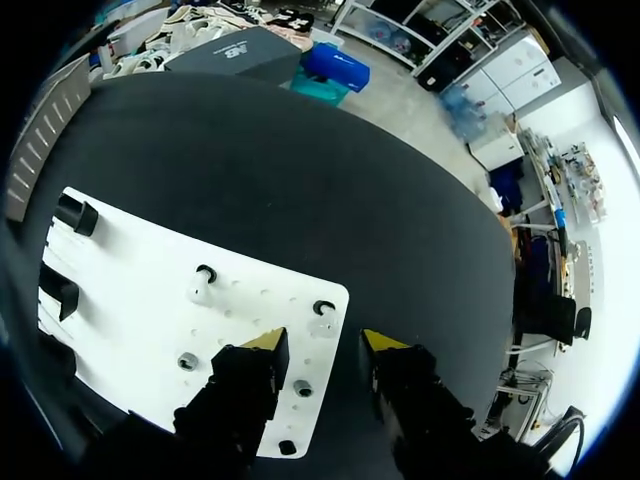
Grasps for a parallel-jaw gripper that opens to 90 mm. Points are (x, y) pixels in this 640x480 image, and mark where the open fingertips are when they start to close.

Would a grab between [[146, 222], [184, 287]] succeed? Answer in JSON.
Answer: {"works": false, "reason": "misses"}

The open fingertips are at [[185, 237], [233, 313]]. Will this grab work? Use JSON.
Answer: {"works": true}

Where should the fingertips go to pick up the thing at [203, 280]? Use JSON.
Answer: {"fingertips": [[187, 257], [221, 296]]}

